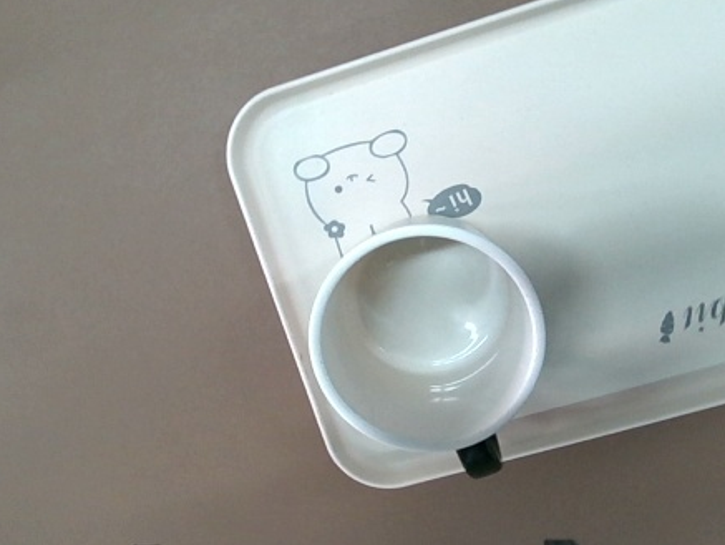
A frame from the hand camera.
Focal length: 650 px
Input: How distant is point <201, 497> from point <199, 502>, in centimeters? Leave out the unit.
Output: 0.3
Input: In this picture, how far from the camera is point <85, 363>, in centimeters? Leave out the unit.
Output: 36.8
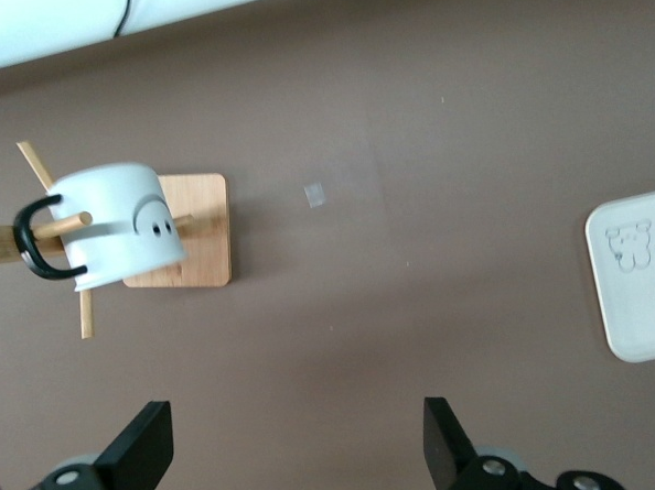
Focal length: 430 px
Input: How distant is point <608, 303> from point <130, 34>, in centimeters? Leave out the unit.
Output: 76.9
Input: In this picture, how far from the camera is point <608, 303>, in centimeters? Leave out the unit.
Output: 57.7
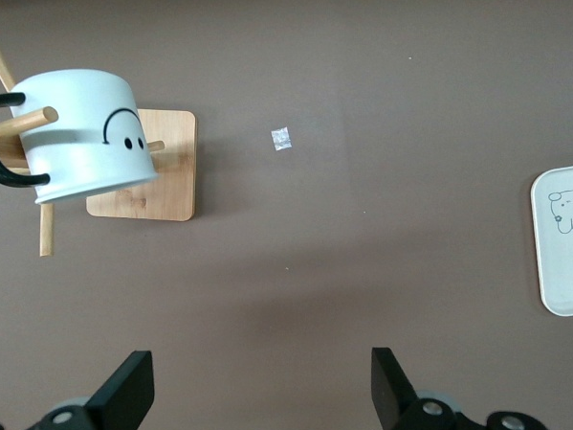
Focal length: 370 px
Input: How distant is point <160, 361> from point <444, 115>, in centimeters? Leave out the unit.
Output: 57.0
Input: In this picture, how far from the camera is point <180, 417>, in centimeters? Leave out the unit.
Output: 58.6
